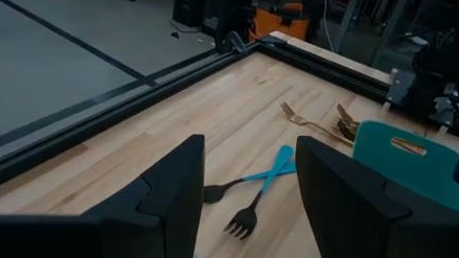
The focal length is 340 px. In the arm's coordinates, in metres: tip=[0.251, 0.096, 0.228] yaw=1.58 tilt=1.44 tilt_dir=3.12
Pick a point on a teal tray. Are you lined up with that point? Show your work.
Teal tray: at (420, 164)
Where the gripper would land if it went straight down: below the image
Offset right in the image ≈ 0.300 m
Offset up in the image ≈ 0.273 m
Image right, in the arm's axes = (cos(yaw), sin(yaw)) = (cos(1.58), sin(1.58)) = (-0.009, 1.000)
Image up, in the arm's axes = (-sin(yaw), cos(yaw)) = (-1.000, -0.009)
Move = offset right × image right + offset up × image up = 0.300 × (-0.009, 1.000) + 0.273 × (-1.000, -0.009) = (-0.276, 0.298) m
New position = tip + move = (0.251, 0.096) + (-0.276, 0.298) = (-0.025, 0.394) m
Distance to move = √((-0.276)² + 0.298²) = 0.406 m
Lined up (within 0.02 m)? 0.406 ≥ 0.02, so no
